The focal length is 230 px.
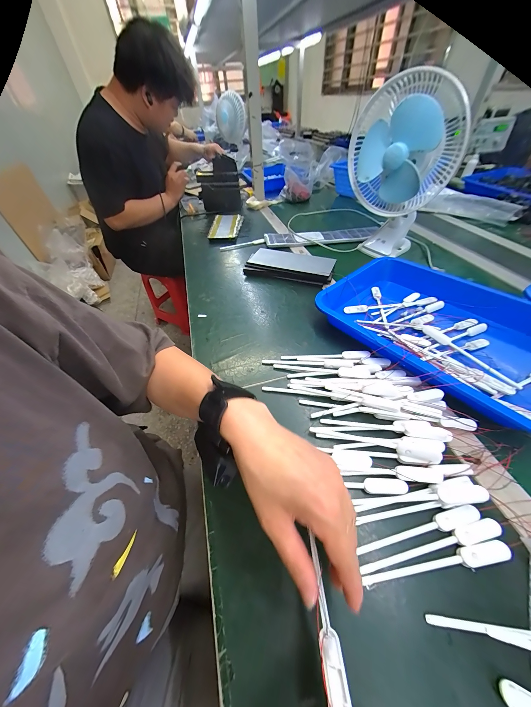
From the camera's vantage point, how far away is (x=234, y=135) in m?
1.381

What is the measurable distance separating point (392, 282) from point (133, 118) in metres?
1.131

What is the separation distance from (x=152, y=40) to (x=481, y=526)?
1407 mm

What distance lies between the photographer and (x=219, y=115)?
1.307m

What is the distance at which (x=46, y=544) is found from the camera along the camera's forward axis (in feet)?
0.530

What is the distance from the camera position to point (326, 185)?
1.066 m

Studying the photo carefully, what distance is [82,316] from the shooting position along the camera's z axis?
0.775 feet

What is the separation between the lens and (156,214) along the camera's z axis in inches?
38.09

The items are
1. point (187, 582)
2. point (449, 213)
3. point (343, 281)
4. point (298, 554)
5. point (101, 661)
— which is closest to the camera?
point (298, 554)

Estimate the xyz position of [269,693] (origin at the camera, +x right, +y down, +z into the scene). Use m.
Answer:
(0.003, 0.258, 0.177)

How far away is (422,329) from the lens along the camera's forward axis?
40.6cm

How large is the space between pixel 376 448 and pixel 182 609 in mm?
354

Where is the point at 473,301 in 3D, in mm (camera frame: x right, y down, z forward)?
(389, -98, 438)

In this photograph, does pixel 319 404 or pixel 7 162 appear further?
pixel 7 162

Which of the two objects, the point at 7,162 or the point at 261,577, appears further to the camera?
the point at 7,162

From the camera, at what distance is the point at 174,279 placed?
1.249 meters

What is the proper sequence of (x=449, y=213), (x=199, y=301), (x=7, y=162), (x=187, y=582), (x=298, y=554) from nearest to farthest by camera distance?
(x=298, y=554), (x=187, y=582), (x=199, y=301), (x=449, y=213), (x=7, y=162)

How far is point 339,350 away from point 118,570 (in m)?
0.371

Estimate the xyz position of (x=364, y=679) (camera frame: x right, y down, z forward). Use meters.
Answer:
(0.075, 0.248, 0.177)

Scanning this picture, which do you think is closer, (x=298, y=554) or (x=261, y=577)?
(x=298, y=554)

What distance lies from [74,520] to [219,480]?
111 millimetres

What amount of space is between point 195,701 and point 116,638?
0.498ft

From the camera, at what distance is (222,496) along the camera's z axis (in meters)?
0.264
